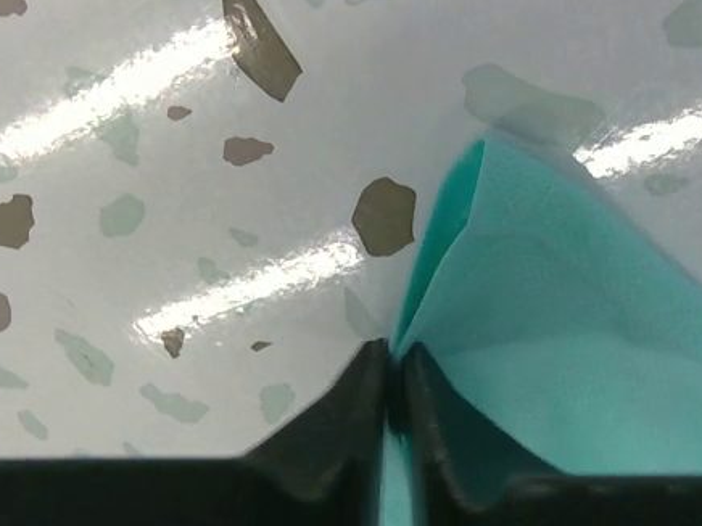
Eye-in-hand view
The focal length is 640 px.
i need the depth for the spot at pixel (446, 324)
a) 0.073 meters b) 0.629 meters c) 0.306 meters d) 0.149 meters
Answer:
d
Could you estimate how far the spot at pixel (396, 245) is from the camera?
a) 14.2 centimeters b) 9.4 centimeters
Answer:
a
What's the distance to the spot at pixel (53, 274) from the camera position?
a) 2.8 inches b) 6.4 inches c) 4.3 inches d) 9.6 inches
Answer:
b
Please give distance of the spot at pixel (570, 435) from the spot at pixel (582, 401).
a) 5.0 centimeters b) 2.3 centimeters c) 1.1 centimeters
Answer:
c
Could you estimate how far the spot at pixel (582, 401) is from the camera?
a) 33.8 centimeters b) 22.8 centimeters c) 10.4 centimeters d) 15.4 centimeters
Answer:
d
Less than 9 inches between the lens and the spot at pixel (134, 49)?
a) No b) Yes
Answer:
b
